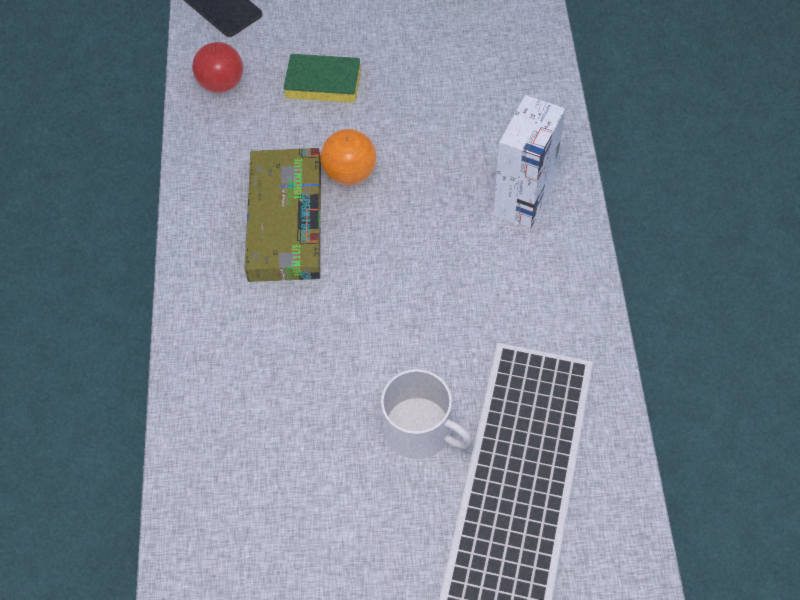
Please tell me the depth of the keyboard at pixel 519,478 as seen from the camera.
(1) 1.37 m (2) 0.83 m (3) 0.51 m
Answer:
1
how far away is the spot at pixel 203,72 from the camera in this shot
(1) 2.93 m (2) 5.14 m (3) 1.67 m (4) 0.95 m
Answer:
3
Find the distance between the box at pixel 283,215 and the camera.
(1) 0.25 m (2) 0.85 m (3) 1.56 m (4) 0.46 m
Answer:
3
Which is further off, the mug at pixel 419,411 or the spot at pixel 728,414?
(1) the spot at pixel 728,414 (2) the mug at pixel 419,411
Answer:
1
